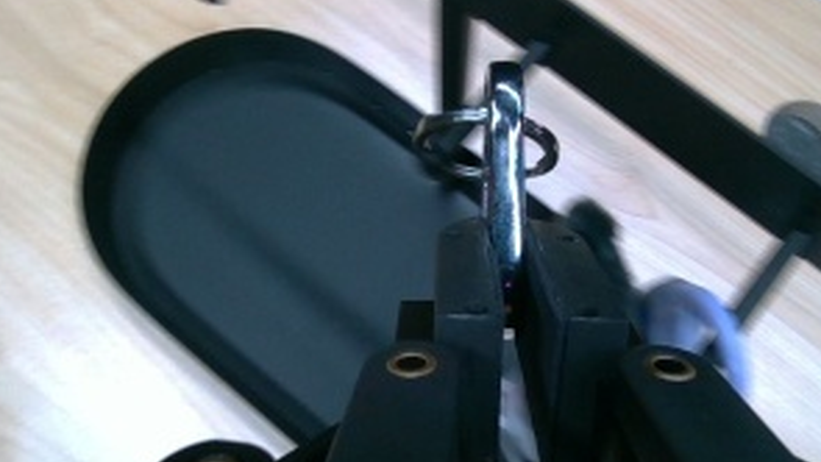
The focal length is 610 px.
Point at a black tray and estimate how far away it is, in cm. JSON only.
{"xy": [271, 210], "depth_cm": 30.8}
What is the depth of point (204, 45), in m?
0.301
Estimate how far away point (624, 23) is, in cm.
34.6
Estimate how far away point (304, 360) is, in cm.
29.1
